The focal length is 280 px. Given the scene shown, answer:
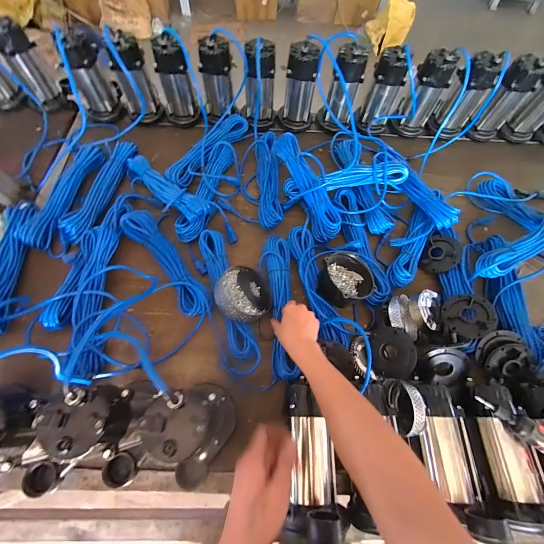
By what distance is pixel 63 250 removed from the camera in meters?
0.741

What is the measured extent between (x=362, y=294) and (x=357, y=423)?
36.6 cm

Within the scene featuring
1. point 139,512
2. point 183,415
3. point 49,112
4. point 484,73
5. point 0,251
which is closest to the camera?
point 183,415

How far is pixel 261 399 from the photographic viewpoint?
0.625 m

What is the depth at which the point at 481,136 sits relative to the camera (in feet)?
3.352

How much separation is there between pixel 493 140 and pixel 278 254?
954 mm

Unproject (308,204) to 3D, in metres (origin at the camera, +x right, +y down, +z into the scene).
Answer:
(0.101, -0.190, 0.792)

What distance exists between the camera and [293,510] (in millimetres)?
473

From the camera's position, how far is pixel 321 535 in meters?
0.412

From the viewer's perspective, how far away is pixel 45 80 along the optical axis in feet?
3.102

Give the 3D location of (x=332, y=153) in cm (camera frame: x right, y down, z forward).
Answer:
(20.3, -39.5, 93.8)

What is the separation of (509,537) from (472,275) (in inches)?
20.40

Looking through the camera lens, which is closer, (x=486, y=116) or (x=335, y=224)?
(x=335, y=224)

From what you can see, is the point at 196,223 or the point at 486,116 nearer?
the point at 196,223

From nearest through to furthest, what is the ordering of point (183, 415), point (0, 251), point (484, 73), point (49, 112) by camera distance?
point (183, 415) → point (0, 251) → point (484, 73) → point (49, 112)

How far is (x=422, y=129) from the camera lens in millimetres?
1004

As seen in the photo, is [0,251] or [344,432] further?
[0,251]

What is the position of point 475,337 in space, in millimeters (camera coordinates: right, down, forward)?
(473, 153, 656)

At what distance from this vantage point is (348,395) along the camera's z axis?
0.419 meters

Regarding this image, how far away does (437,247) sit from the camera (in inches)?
30.30

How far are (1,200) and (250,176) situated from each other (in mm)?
698

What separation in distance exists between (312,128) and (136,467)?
108.5cm

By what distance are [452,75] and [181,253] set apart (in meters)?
0.968
